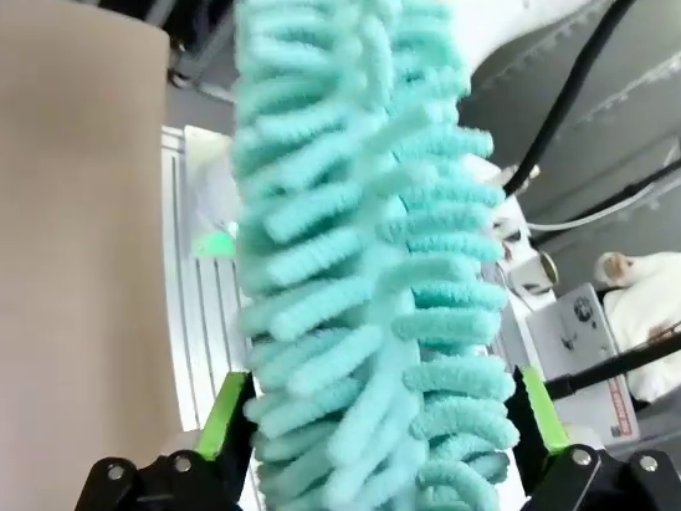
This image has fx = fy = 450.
Operator: What depth does the camera see the spot at pixel (612,149) at?
1: 17 centimetres
2: 170 centimetres
3: 79 centimetres
4: 37 centimetres
Robot: 2: 170 centimetres
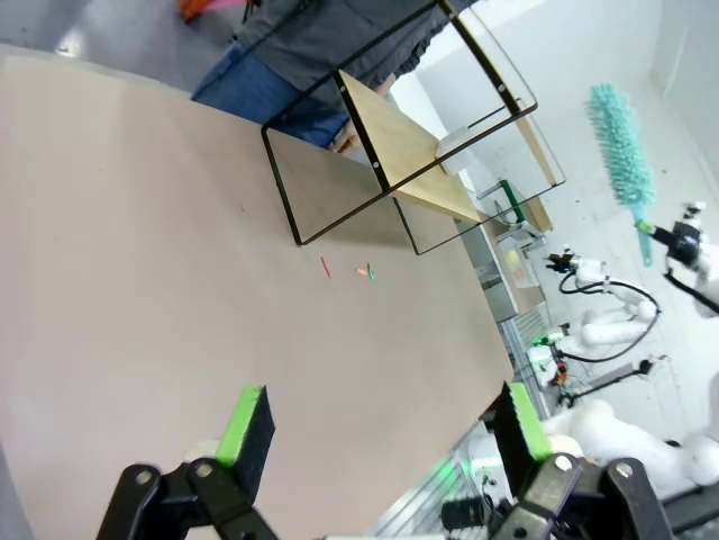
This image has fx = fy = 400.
Operator: What depth does the camera see the spot at pixel (227,144) at?
1: 101 centimetres
2: 55 centimetres
3: 338 centimetres
4: 185 centimetres
Robot: 2: 55 centimetres
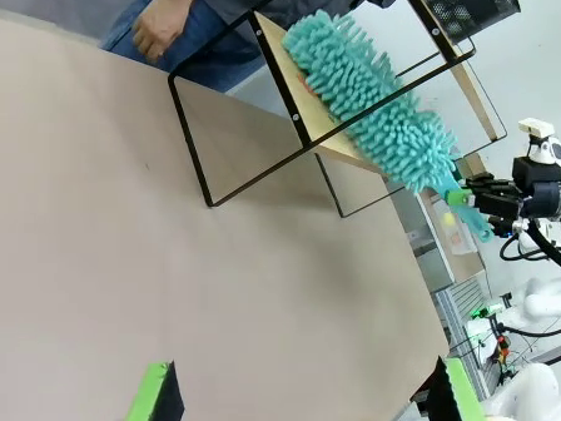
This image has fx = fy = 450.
Operator: What depth does the camera see the spot at pixel (406,138) at?
1: 106 centimetres
2: 27 centimetres
3: 14 centimetres
4: 54 centimetres
Robot: 4: 54 centimetres
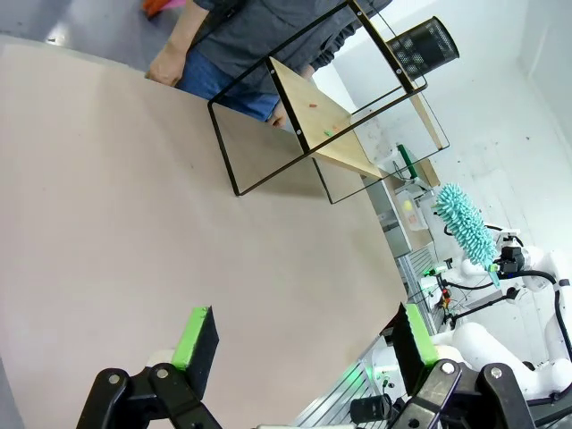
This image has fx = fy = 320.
Operator: What depth does the camera see the spot at pixel (46,280) at?
1: 46 centimetres
2: 26 centimetres
Robot: 2: 26 centimetres
